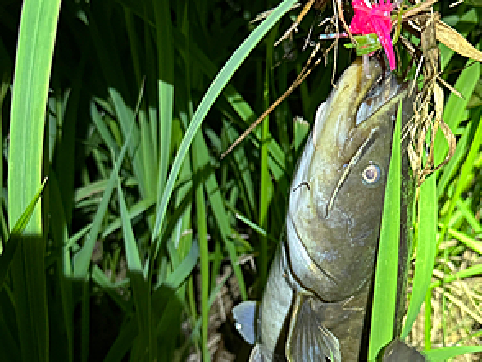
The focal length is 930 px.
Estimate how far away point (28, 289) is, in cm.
39.3
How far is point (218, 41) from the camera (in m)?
0.524
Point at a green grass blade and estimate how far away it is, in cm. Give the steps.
Position in the image: (387, 251)
Edges: (374, 359), (400, 104)
Apparent size = √((400 - 374)² + (359 - 104)²) = 256 px
True size ≈ 10.7 cm
Depth = focal length × true size / apparent size = 930 × 10.7 / 256 = 38.9 cm
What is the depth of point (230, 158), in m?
0.554
